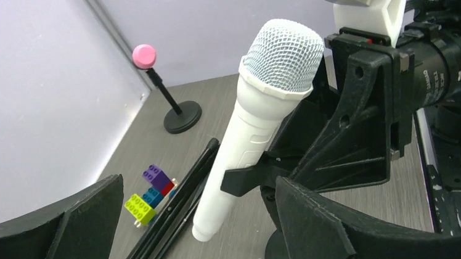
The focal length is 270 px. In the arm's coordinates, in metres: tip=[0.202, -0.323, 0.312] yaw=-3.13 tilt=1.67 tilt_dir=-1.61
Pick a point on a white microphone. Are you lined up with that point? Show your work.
White microphone: pixel (280, 61)
Where the gripper would land, going straight down: below the picture
Error right in the picture ≈ 0.063 m
Error up in the picture ≈ 0.048 m
Picture right, in the arm's axes = (cos(yaw), sin(yaw)) = (cos(-3.13), sin(-3.13)) = (-1.000, -0.012)
Picture up, in the arm's axes = (-sin(yaw), cos(yaw)) = (0.012, -1.000)
Move = error right * picture right + error up * picture up = 0.063 * (-1.000, -0.012) + 0.048 * (0.012, -1.000) = (-0.062, -0.049) m
New position = tip + move = (0.202, -0.323) + (-0.062, -0.049) = (0.140, -0.372) m
Length of the move = sqrt((-0.062)^2 + (-0.049)^2) = 0.079 m
Lined up (within 0.02 m)? 0.079 >= 0.02, so no
